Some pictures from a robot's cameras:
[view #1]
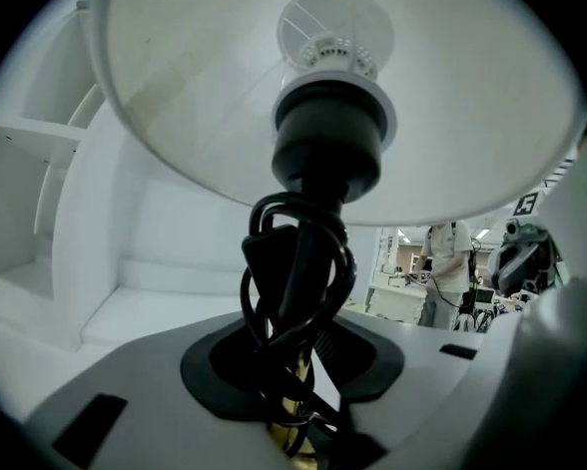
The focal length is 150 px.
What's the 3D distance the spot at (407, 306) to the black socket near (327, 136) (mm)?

1226

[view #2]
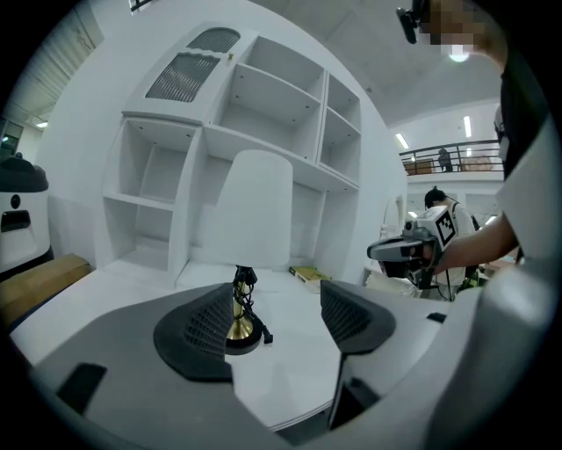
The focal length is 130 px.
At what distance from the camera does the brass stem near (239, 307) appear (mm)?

236

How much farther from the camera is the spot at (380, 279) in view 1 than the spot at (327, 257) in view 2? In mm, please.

429

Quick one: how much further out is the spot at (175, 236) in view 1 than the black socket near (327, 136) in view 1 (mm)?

257

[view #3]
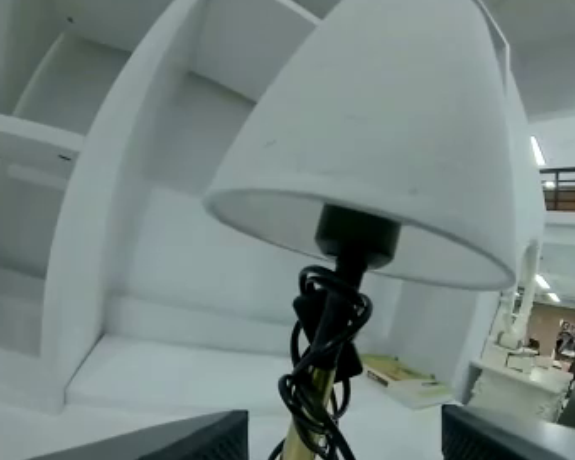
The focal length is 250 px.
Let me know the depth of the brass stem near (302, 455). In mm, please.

103

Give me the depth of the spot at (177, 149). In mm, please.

474

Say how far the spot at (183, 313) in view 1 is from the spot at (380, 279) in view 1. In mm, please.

1328

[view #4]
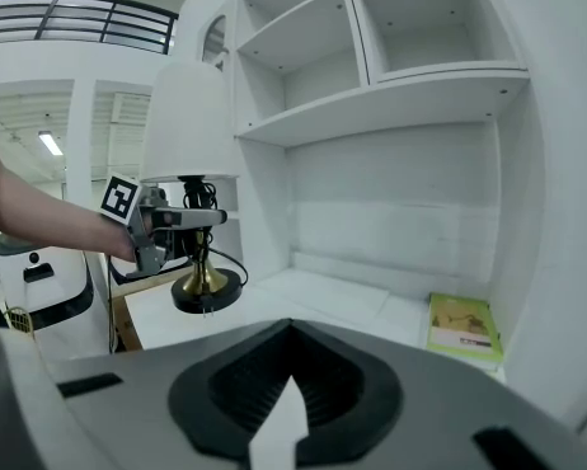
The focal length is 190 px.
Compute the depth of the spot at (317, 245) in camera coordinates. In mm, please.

720

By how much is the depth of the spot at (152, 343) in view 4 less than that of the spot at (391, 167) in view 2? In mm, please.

818

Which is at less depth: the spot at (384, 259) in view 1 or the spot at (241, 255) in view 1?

spot at (241, 255) in view 1

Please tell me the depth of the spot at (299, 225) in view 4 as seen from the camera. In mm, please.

762

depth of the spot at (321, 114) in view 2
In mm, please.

460

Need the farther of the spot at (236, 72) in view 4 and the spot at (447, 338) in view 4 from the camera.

spot at (236, 72) in view 4

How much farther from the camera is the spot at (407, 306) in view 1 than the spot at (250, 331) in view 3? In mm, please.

359

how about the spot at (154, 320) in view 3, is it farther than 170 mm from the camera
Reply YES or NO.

YES

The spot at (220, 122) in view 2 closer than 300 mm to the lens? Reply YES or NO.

NO

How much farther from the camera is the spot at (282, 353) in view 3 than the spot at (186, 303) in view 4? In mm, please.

222

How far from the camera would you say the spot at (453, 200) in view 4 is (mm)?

413

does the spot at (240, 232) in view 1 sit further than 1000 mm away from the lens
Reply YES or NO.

NO

